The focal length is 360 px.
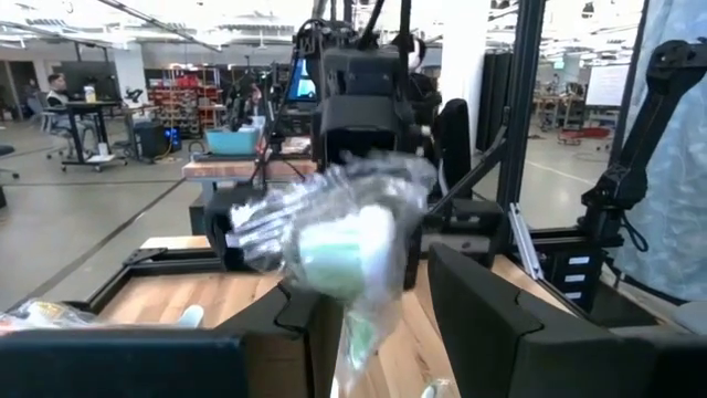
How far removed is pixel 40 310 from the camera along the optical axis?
1.230 ft

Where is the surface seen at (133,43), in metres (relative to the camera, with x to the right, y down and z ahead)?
(-3.011, -2.135, 4.784)

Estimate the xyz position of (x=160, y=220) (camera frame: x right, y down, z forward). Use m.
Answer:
(-1.781, 0.173, 3.248)

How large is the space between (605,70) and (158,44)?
5939 millimetres

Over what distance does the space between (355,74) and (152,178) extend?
5.10 metres

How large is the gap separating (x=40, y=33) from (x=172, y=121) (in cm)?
181.8

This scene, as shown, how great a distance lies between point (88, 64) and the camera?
185.03 inches

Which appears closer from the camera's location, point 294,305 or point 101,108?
point 294,305

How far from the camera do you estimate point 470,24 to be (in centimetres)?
370.7

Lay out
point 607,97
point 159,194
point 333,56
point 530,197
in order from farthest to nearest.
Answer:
point 607,97, point 159,194, point 530,197, point 333,56

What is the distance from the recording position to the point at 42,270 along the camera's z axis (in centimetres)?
238.2

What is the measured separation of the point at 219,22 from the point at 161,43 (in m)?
0.86

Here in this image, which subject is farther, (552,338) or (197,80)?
(197,80)

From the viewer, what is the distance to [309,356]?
61 mm

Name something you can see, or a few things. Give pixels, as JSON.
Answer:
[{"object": "wrapper", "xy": [359, 321]}]

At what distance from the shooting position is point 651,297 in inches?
83.30

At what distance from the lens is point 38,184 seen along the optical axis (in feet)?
14.08

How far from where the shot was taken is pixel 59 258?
8.371 feet
